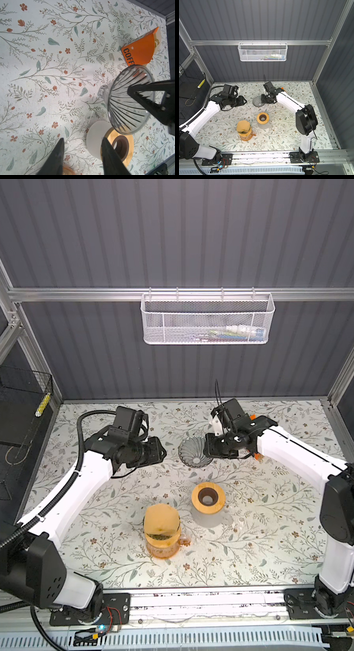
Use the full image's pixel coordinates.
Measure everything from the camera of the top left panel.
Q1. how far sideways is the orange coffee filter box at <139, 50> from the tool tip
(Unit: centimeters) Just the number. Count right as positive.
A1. 20

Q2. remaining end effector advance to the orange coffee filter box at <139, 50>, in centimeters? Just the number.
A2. 29

